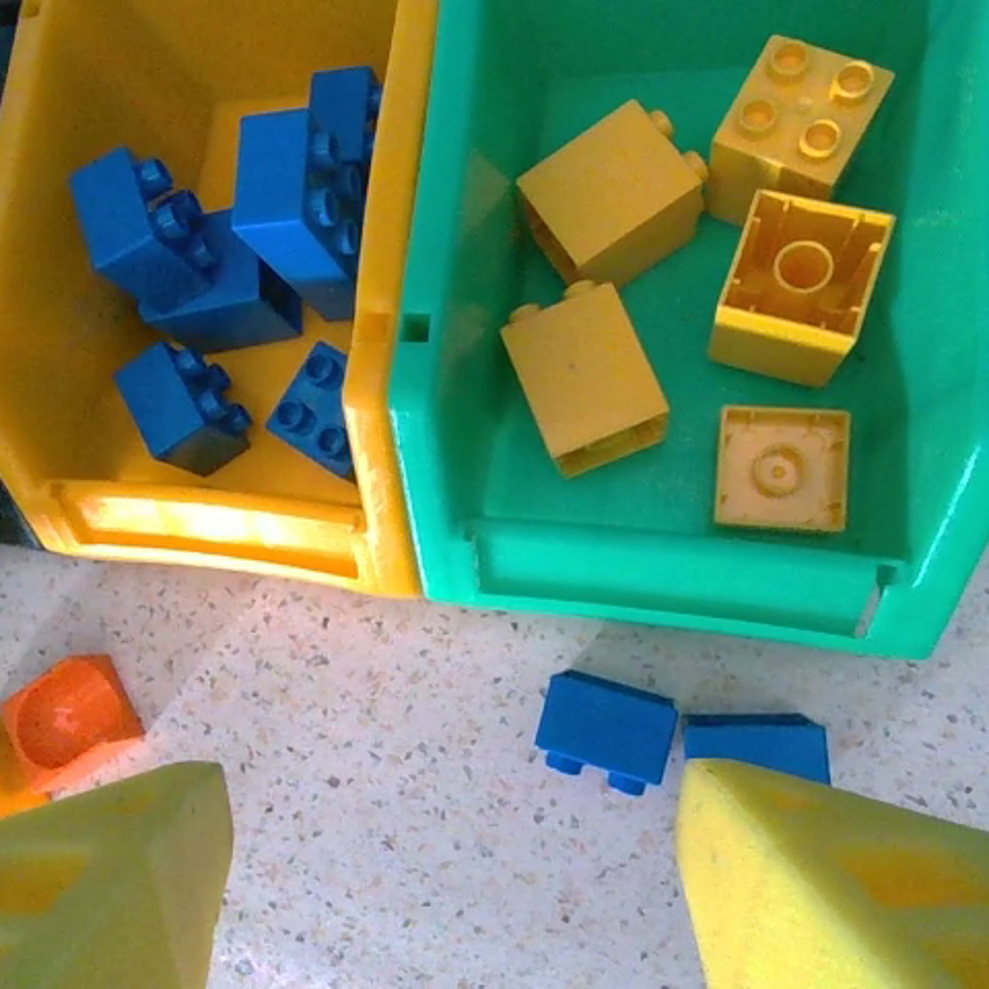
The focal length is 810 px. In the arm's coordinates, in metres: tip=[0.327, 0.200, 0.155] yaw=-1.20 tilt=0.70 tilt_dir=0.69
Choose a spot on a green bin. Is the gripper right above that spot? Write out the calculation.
Green bin: at (952, 518)
Spot straight below the gripper: (567, 729)
Error right in the picture ≈ 0.080 m
Error up in the picture ≈ 0.042 m
Picture right, in the arm's axes = (cos(yaw), sin(yaw)) = (cos(-1.20), sin(-1.20)) = (0.362, -0.932)
Picture up, in the arm's axes = (-sin(yaw), cos(yaw)) = (0.932, 0.362)
Move = error right · picture right + error up · picture up = 0.080 · (0.362, -0.932) + 0.042 · (0.932, 0.362) = (0.068, -0.059) m
Goal = tip + move = (0.327, 0.200) + (0.068, -0.059) = (0.395, 0.141) m
Length of the move = √(0.068² + (-0.059)²) = 0.090 m
Lined up (within 0.02 m)? 0.090 ≥ 0.02, so no
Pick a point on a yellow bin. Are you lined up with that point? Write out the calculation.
Yellow bin: at (48, 207)
Spot straight below the gripper: (567, 729)
Error right in the picture ≈ -0.131 m
Error up in the picture ≈ 0.140 m
Picture right, in the arm's axes = (cos(yaw), sin(yaw)) = (cos(-1.20), sin(-1.20)) = (0.362, -0.932)
Picture up, in the arm's axes = (-sin(yaw), cos(yaw)) = (0.932, 0.362)
Move = error right · picture right + error up · picture up = -0.131 · (0.362, -0.932) + 0.140 · (0.932, 0.362) = (0.083, 0.173) m
Goal = tip + move = (0.327, 0.200) + (0.083, 0.173) = (0.410, 0.373) m
Length of the move = √(0.083² + 0.173²) = 0.192 m
Lined up (within 0.02 m)? 0.192 ≥ 0.02, so no
